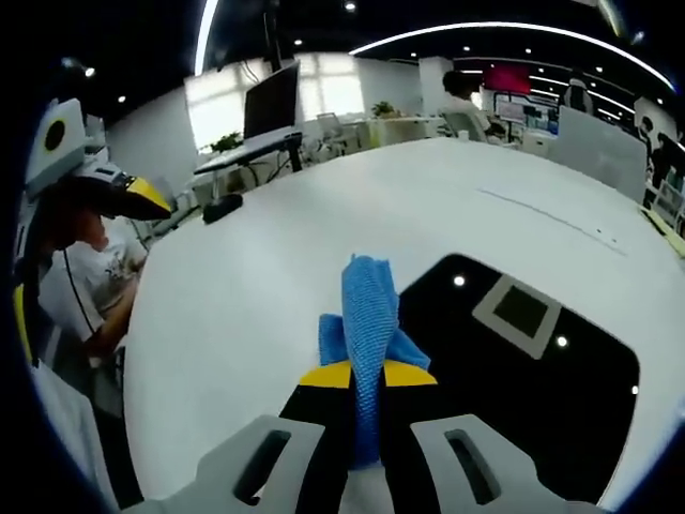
Between the point at x=381, y=262 and the point at x=311, y=312, the lens is nearest to the point at x=381, y=262.
Between the point at x=215, y=119 and the point at x=308, y=310, the lens is nearest to the point at x=308, y=310.
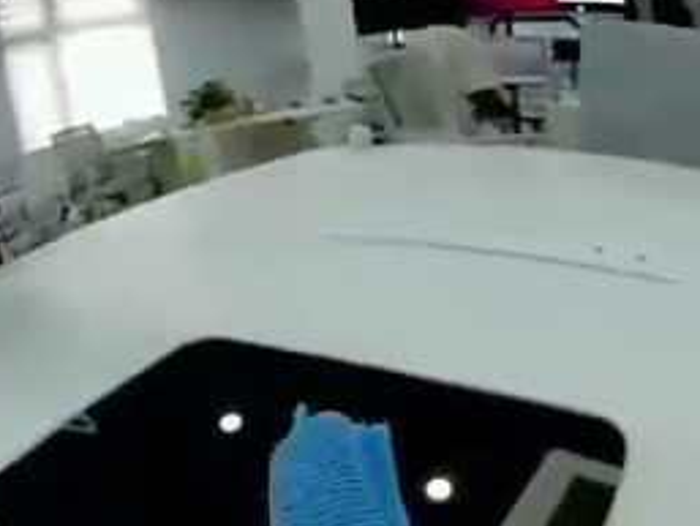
Between the point at x=31, y=107 and the point at x=614, y=189, the lens is nearest to the point at x=614, y=189.
Between the point at x=74, y=219 and the point at x=442, y=85, the lens is nearest to the point at x=442, y=85.
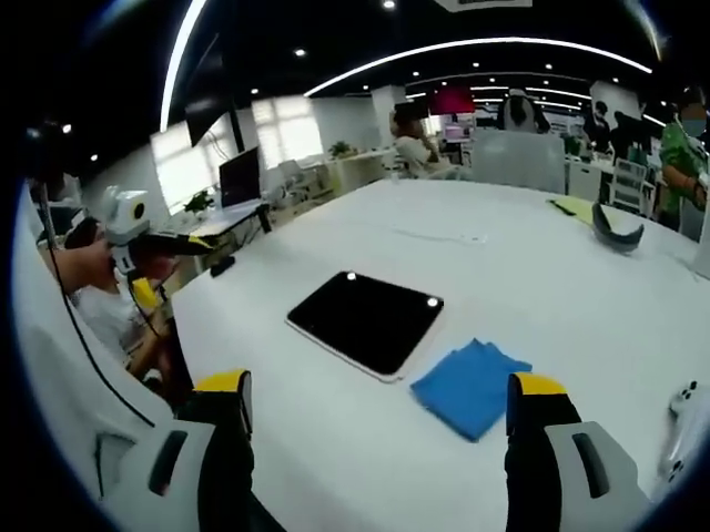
Between the point at x=265, y=129 and the point at x=464, y=211, the lens is nearest to the point at x=464, y=211.
Between the point at x=503, y=106 and the point at x=312, y=201, the lens is nearest to the point at x=503, y=106.
